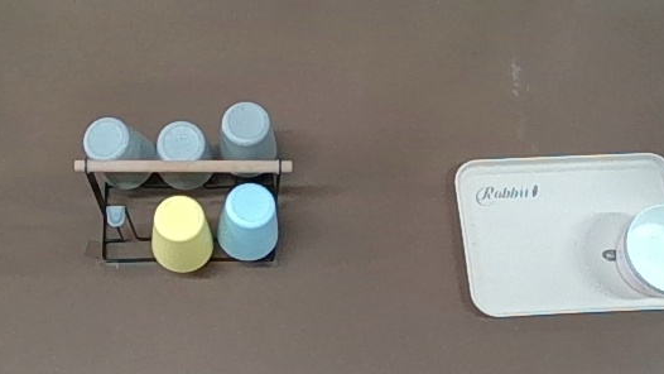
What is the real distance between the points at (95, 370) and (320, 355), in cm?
29.0
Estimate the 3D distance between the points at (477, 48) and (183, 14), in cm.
43.7
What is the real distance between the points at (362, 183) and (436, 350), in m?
0.247
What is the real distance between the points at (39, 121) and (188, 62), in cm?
23.2
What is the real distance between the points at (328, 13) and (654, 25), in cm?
48.1
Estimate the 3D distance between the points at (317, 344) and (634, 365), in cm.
40.8
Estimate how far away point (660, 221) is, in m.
1.087
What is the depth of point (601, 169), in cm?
114.2
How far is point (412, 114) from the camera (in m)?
1.180
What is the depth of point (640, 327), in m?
1.074
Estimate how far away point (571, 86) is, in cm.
118.6
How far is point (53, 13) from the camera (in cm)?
123.2
